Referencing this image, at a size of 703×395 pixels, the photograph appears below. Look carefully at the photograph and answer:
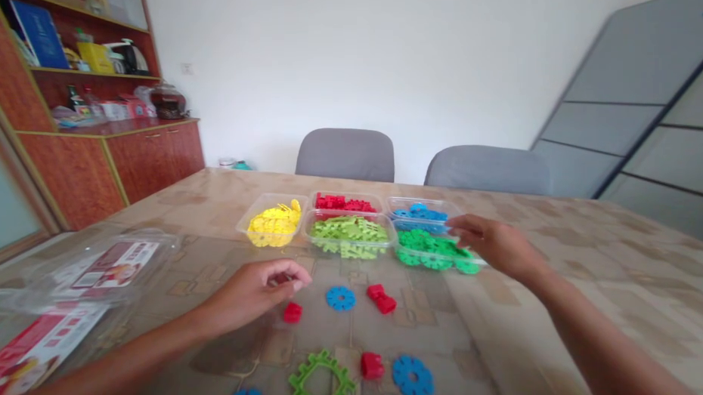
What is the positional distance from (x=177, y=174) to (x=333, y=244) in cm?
165.2

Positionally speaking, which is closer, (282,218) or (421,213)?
(282,218)

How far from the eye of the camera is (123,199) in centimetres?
116.2

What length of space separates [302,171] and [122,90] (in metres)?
1.474

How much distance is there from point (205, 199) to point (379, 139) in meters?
0.722

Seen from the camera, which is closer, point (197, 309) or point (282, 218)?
point (197, 309)

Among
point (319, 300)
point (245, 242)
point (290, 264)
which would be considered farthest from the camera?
point (245, 242)

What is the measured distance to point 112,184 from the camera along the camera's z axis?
1.095 m

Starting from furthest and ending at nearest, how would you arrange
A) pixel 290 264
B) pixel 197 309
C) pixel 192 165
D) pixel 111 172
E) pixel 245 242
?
1. pixel 192 165
2. pixel 111 172
3. pixel 245 242
4. pixel 290 264
5. pixel 197 309

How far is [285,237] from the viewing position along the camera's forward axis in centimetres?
44.1

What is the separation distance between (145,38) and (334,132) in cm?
150.0

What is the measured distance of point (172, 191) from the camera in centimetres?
57.7

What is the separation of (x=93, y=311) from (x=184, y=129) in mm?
1611

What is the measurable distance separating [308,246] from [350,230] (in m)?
0.088

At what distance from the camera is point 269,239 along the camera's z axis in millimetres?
437

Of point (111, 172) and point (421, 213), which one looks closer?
point (421, 213)

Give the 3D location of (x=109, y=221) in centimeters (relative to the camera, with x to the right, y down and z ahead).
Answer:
(-48.9, 6.6, 44.8)

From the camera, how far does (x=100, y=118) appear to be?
3.749ft

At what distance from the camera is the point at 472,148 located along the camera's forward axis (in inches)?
32.36

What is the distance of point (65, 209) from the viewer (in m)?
1.202

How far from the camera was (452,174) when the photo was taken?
834mm

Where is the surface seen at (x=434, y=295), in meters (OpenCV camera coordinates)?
(0.118, 0.186, 0.396)

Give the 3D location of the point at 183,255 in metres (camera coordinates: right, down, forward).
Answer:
(-0.274, 0.124, 0.385)
